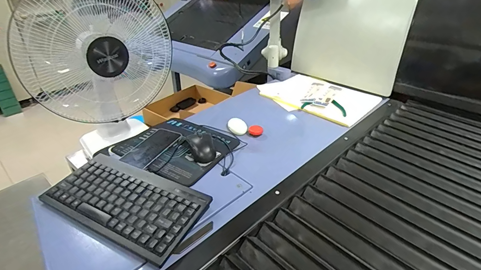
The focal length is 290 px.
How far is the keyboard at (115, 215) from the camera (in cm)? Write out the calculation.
Edge pixels: (39, 197), (212, 200)
True size ~ 31.6 cm
Size in pixels = sqrt((212 - 39)**2 + (200 - 197)**2) = 173 px
Distance = focal length * true size / size in pixels = 290 * 31.6 / 173 = 53.0 cm
